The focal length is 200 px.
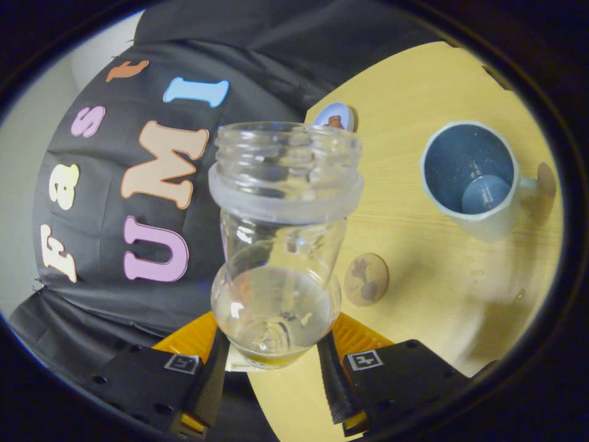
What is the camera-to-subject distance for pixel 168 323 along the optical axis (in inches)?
26.43

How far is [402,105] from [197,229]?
762 mm

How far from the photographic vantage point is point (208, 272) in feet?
2.365

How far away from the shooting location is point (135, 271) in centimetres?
61.4

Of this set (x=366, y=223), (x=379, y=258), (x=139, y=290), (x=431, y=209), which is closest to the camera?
(x=431, y=209)

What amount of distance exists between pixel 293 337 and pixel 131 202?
2.684 ft

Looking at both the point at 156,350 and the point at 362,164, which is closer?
the point at 156,350

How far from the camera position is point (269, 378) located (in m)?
0.389

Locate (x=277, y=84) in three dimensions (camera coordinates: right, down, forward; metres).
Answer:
(-0.059, -0.733, 0.727)

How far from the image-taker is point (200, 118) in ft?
2.131

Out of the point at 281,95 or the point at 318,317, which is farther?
the point at 281,95

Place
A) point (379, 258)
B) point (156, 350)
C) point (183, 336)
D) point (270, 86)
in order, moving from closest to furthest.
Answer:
1. point (156, 350)
2. point (183, 336)
3. point (379, 258)
4. point (270, 86)

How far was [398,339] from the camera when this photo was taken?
18.1 cm

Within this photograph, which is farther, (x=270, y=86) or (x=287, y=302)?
(x=270, y=86)

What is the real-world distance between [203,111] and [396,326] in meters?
0.948

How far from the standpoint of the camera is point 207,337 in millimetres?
86

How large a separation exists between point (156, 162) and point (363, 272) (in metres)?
0.785

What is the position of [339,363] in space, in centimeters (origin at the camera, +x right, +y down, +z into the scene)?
(2.3, 7.2, 6.7)

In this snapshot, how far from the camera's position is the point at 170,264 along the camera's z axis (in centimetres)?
66.7

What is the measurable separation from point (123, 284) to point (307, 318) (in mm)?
939

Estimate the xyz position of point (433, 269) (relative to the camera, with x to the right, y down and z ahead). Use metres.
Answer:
(0.162, 0.060, 0.185)

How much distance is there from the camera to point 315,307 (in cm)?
8.8

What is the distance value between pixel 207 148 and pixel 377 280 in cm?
73.9
